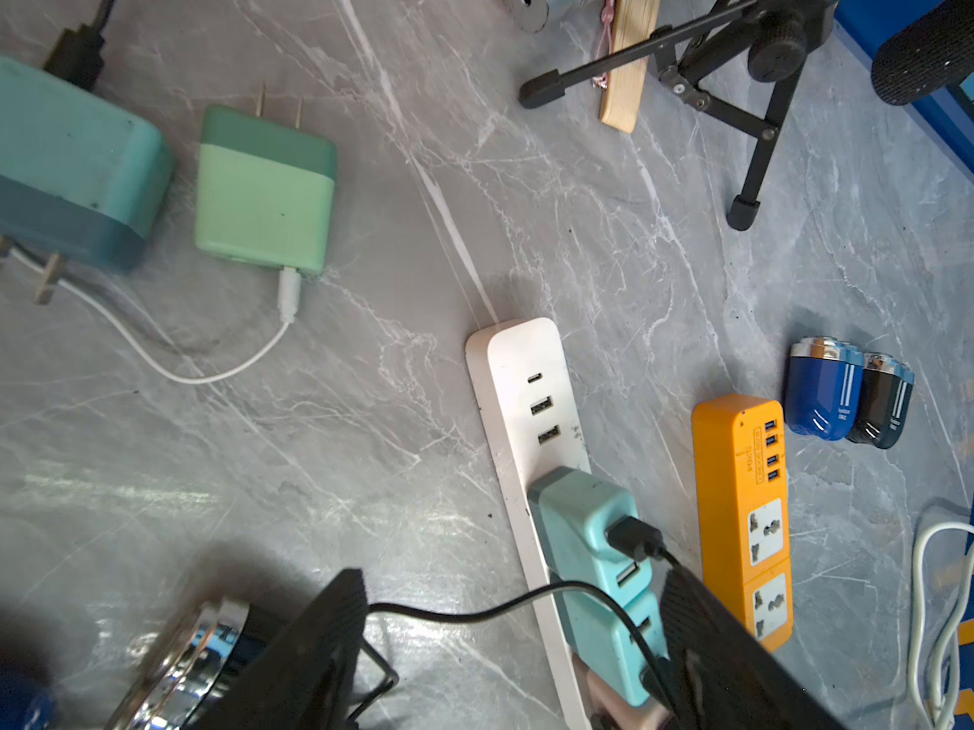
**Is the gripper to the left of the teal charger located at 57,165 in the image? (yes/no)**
no

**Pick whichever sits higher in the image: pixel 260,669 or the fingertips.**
the fingertips

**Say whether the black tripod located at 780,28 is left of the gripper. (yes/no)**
no

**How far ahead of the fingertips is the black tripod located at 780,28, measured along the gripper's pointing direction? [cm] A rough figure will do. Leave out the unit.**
15

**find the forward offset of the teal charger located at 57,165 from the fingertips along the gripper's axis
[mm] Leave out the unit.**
71

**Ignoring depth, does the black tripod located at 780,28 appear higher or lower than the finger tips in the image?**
higher

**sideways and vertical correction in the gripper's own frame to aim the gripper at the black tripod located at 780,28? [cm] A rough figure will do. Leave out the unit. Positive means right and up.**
[11, 13]

